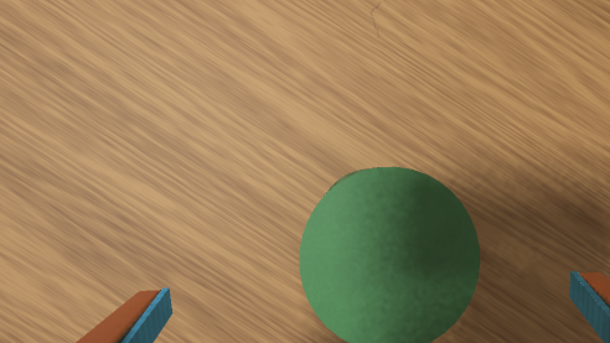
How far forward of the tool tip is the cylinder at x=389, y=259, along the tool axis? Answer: 1.1 cm
